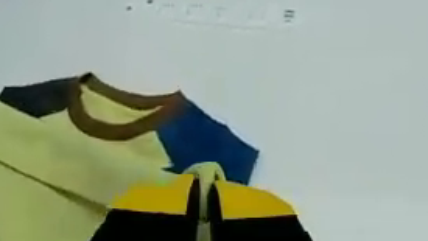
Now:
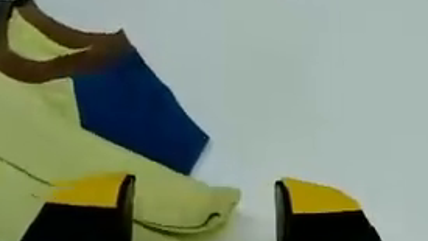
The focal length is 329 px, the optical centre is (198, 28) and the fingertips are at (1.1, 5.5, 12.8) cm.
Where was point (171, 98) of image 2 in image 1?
[230, 133]
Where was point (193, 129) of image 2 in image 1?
[248, 150]
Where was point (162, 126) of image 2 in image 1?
[227, 153]
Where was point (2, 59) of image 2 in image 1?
[90, 126]
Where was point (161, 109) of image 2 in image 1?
[223, 143]
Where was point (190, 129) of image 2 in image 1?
[245, 151]
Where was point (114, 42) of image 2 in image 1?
[176, 101]
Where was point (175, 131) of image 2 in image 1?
[234, 155]
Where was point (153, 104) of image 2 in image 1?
[217, 140]
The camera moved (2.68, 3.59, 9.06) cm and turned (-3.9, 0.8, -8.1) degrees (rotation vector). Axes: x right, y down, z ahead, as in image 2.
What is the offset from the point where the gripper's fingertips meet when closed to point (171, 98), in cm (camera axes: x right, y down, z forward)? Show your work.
Match in image 1: (230, 133)
Lens distortion: small
Corrected for the turn = (230, 133) rotated by (3.9, -0.8, 8.1) degrees = (212, 112)
Shift in x = 212 - 171 = 41 px
Pixels from centre = 212 - 198 = 14 px
Depth = (focal length * move right - pixels from centre * move ahead) / shift = (329 * 2.68 - 14 * 9.06) / 41 = (881.72 - 126.84) / 41 = 754.88 / 41 = 18.4 cm
Right of the camera = (x - centre x) * depth / focal length = (171 - 198) * 18.4 / 329 = -1.5 cm
Down from the camera = (y - centre y) * depth / focal length = (98 - 28) * 18.4 / 329 = 3.9 cm
From the fingertips = (right, down, depth) - fingertips = (-1.5, 3.9, 18.4) - (1.1, 5.5, 12.8) = (-2.6, -1.6, 5.6) cm
Between the fingers? no
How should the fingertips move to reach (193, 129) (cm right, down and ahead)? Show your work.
Match in image 1: (248, 150)
Lens distortion: too large to triangulate
Depth ≈ 17.5 cm
Right of the camera ≈ -0.3 cm
Down from the camera ≈ 5.6 cm
From the fingertips = (right, down, depth) - fingertips = (-0.3, 5.6, 17.5) - (1.1, 5.5, 12.8) = (-1.4, 0.1, 4.7) cm
Between the fingers? no
